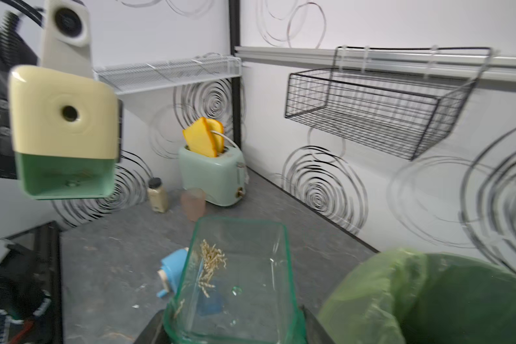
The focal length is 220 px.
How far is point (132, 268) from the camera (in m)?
0.569
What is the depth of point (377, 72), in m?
0.465
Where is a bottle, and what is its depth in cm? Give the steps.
Position in the image: (158, 196)
Opposite edges: (152, 177), (162, 212)
Apparent size = sqrt((162 - 152)**2 + (212 - 177)**2) = 36 px
True size ~ 11.2 cm
Distance from the camera = focal length * true size / apparent size = 220 * 11.2 / 36 = 68.4 cm
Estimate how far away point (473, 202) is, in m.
0.427
